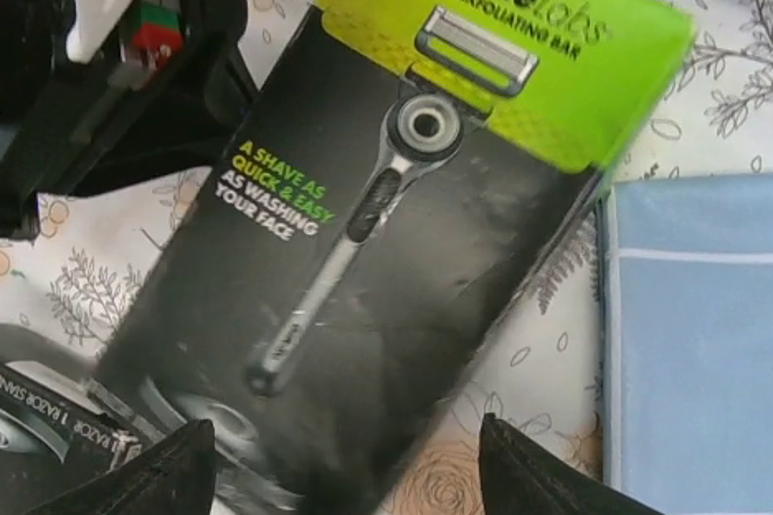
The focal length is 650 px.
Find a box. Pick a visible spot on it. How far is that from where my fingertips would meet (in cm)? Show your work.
Where the fingertips would meet: pixel (346, 435), depth ≈ 14.9 cm
Box: pixel (441, 121), depth ≈ 17.9 cm
Forward = object depth − fingertip depth = 17.9 − 14.9 = 3.0 cm
Right of the fingertips ≈ 2.6 cm
Down from the fingertips ≈ -8.3 cm
Distance = √(forward² + right² + down²) = √(3.0² + 2.6² + (-8.3)²) = 9.2 cm
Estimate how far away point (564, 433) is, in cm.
22.1
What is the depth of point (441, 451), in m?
0.231
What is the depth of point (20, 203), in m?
0.167
